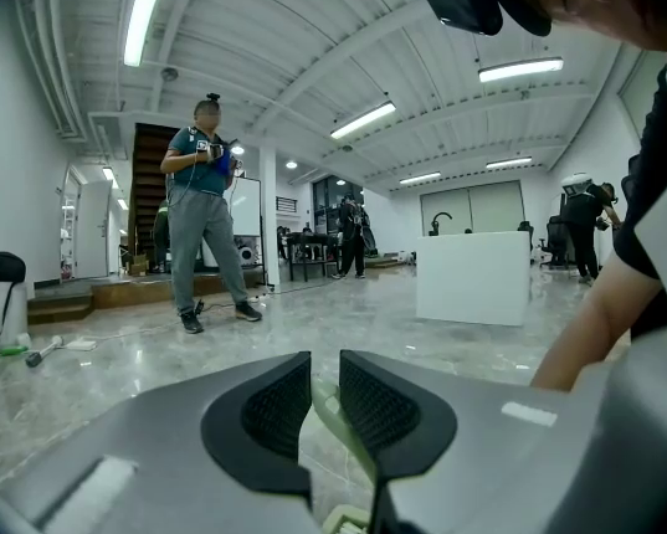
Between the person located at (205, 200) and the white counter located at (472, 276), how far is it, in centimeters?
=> That's roughly 185.3 cm.
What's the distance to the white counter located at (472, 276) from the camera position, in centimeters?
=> Approximately 102.8 cm.
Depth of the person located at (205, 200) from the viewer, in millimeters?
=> The person located at (205, 200) sits about 1123 mm away.
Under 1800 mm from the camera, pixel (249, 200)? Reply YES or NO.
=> NO
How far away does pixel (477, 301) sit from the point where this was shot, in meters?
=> Its depth is about 1.017 m.
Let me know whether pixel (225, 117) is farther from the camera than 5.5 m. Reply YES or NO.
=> NO
